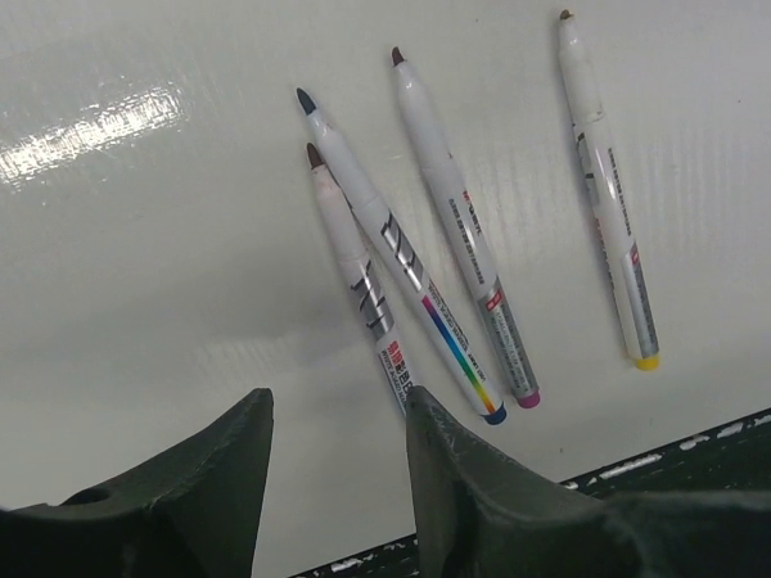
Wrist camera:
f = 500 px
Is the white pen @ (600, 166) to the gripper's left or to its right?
Right

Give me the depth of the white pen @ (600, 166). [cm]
15.4 centimeters

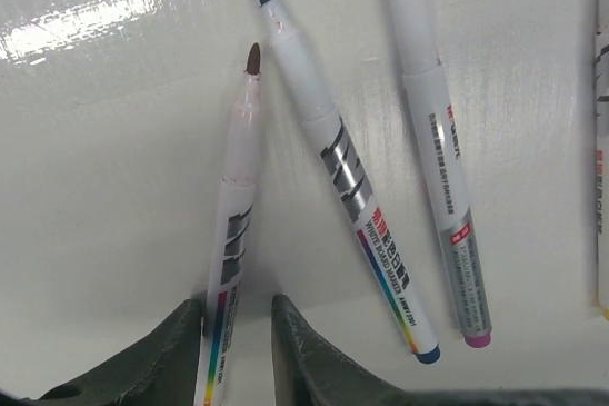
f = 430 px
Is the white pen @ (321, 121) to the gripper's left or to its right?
Right

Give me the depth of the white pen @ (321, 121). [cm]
11.5 centimeters

